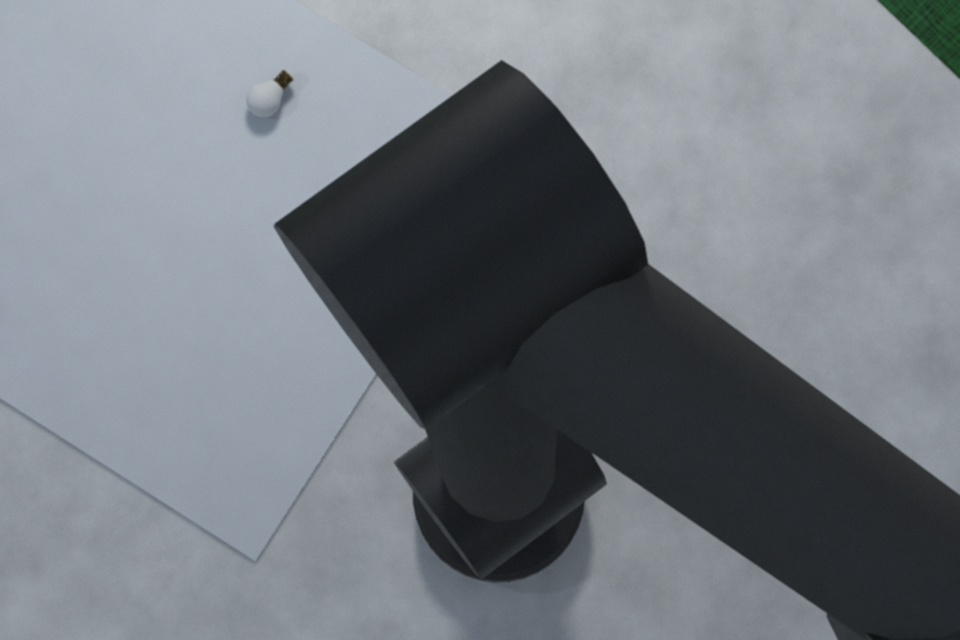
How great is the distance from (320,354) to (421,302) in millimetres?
773

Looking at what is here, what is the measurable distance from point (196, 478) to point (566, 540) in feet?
0.886

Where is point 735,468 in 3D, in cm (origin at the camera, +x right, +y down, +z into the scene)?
(9.5, 5.5, 73.3)

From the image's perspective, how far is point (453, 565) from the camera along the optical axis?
4.521ft

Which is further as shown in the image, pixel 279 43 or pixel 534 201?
pixel 279 43

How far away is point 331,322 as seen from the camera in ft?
4.723

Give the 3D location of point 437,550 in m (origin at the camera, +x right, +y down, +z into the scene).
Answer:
(-0.030, 0.161, 1.379)

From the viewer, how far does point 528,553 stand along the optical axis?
4.516 feet

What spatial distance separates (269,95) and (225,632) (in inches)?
15.34

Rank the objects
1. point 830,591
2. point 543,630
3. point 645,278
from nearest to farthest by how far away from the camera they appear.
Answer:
point 645,278 → point 830,591 → point 543,630

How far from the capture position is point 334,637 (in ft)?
4.597

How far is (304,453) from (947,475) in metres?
0.463

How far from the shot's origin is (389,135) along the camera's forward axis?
1465 millimetres

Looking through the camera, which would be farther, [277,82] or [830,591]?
[277,82]

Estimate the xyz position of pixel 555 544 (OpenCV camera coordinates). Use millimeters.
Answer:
(53, 157, 1378)

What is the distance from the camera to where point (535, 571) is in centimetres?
137.8

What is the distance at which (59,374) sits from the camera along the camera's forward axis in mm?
1433

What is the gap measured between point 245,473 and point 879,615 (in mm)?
721

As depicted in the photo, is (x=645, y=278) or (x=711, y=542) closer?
(x=645, y=278)

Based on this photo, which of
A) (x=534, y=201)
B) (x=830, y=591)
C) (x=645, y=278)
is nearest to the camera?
(x=534, y=201)

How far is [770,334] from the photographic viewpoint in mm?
1440

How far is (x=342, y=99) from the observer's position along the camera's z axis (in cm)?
147.0

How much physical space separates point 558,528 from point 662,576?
0.089m
